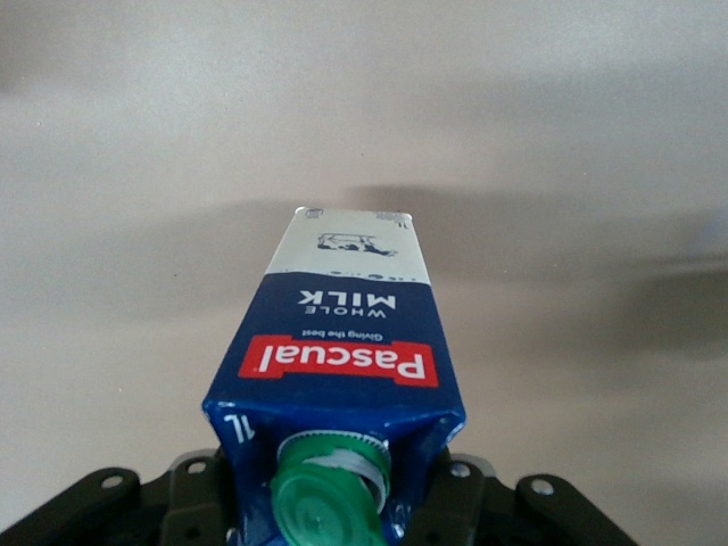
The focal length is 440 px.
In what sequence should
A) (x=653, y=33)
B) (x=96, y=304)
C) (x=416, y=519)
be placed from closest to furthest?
1. (x=416, y=519)
2. (x=653, y=33)
3. (x=96, y=304)

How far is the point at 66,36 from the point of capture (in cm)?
33.2

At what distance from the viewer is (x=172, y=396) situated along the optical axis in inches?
18.45

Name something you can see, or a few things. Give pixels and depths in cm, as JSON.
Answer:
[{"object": "milk", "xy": [341, 341], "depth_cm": 12.9}]

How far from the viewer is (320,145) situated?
36.5 cm

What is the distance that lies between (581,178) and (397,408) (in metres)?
0.341

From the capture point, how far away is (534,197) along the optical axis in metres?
0.383

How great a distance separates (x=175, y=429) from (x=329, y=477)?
45.3 cm

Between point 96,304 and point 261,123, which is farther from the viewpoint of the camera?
point 96,304

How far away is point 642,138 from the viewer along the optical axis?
0.363m

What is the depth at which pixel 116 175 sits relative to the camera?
14.74 inches

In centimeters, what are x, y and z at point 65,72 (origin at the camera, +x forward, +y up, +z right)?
(34.2, 16.1, -23.6)

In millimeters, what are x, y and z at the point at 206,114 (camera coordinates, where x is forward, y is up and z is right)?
(355, 132, -130)

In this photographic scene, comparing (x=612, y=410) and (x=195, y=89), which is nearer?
(x=195, y=89)

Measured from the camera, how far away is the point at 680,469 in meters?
0.513

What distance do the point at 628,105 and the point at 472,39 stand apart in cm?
13.9

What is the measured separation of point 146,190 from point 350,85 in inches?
7.75

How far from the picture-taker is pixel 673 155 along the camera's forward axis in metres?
0.369
